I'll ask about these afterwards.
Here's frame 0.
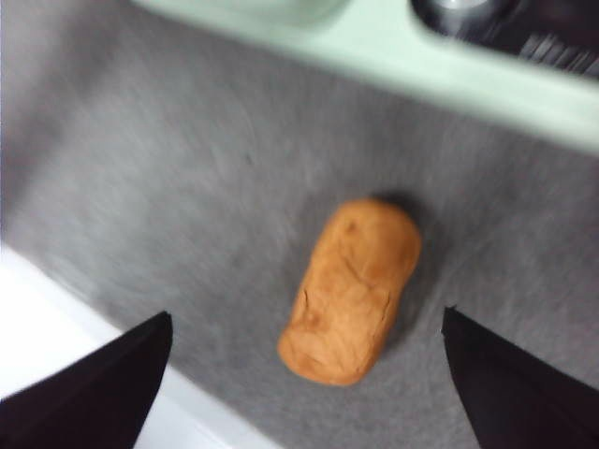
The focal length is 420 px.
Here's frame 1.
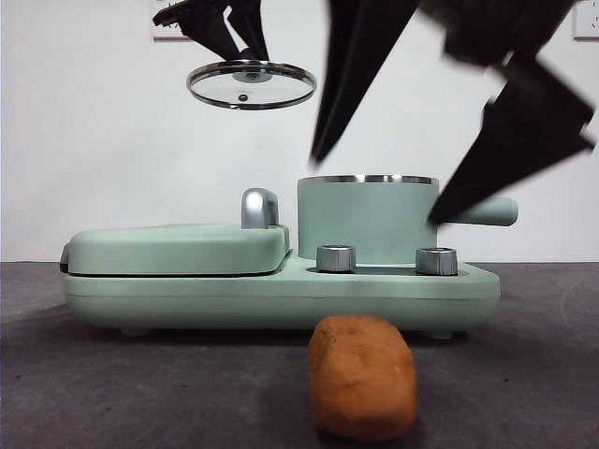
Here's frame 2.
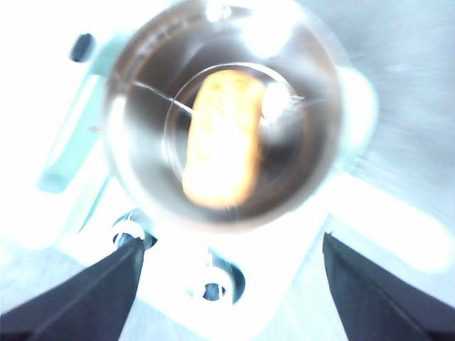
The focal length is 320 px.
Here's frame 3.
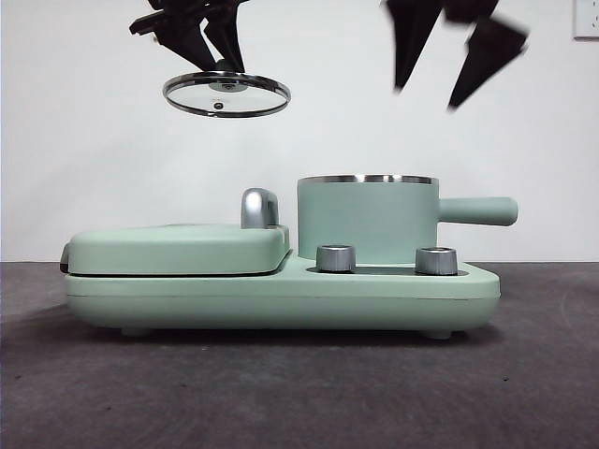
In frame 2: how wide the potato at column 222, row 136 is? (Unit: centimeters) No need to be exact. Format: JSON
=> {"answer_cm": 5}
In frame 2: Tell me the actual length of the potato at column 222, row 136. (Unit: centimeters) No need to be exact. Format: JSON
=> {"answer_cm": 9}
